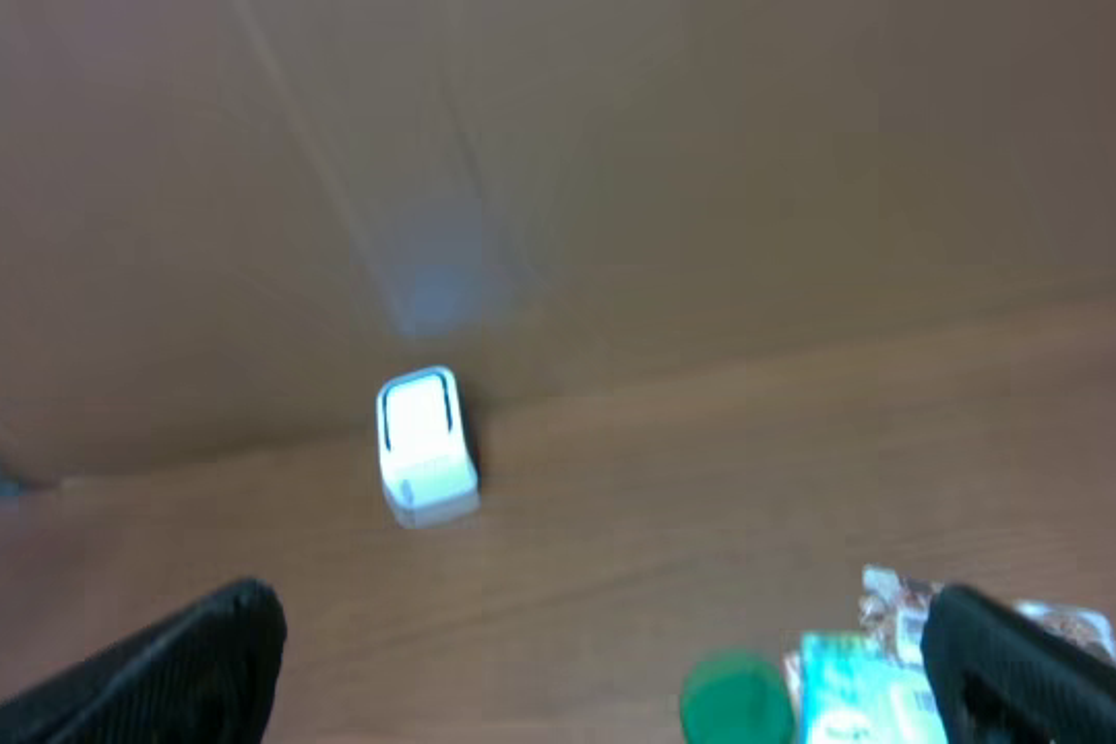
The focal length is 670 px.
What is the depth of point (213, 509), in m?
0.796
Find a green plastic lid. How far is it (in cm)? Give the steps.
Position in the image: (734, 709)
Opposite edges: (680, 697), (788, 697)
Span in the image = 788 - 680 = 108 px
Real span ≈ 6.2 cm
Distance = focal length * real span / span in the image = 670 * 6.2 / 108 = 38.5 cm
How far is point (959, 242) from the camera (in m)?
0.662
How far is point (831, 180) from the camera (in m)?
0.629
